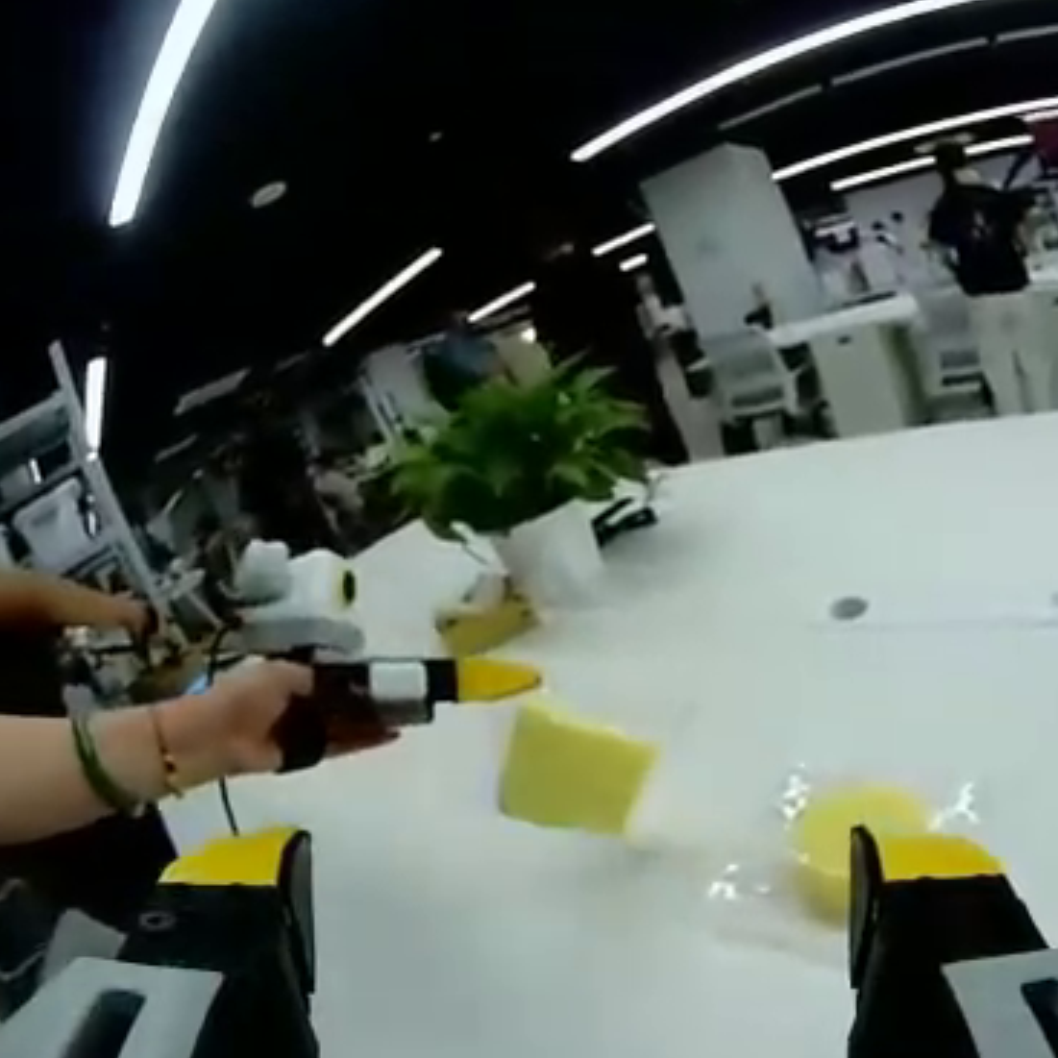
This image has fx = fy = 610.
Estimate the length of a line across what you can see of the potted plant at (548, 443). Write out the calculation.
Real size: about 28.6 cm
Edges: (485, 535), (600, 370)
Apparent size = sqrt((600 - 485)^2 + (535 - 370)^2) = 201 px
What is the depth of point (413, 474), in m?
0.839
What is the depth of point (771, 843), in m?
0.350
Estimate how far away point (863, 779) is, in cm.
36.3
